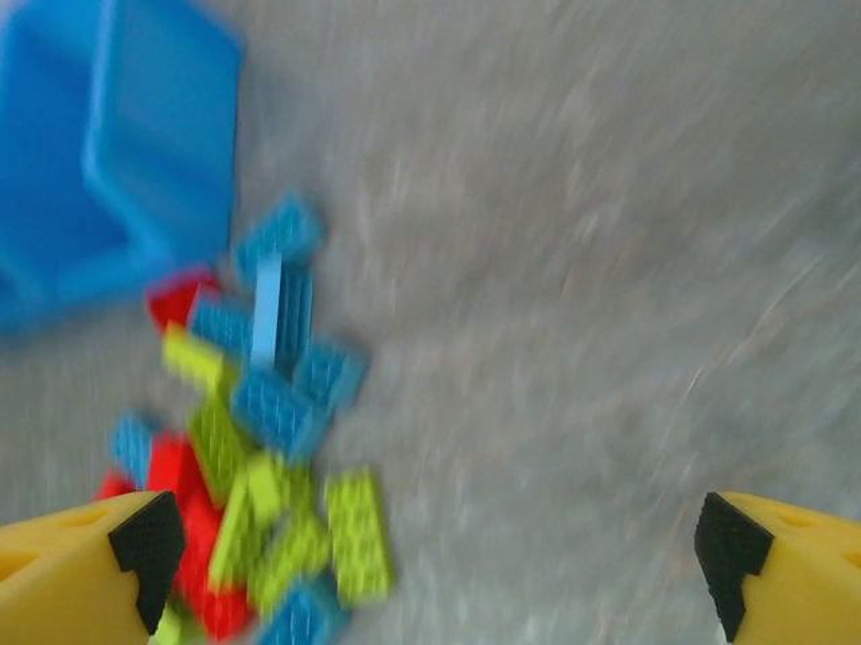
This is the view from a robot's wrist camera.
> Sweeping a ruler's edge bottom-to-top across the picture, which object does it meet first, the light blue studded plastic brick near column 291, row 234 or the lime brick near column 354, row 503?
The lime brick
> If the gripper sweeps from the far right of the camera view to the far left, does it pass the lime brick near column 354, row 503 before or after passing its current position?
After
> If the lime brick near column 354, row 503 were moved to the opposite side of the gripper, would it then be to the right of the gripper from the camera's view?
Yes
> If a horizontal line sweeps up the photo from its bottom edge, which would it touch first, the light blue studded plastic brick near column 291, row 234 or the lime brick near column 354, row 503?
The lime brick
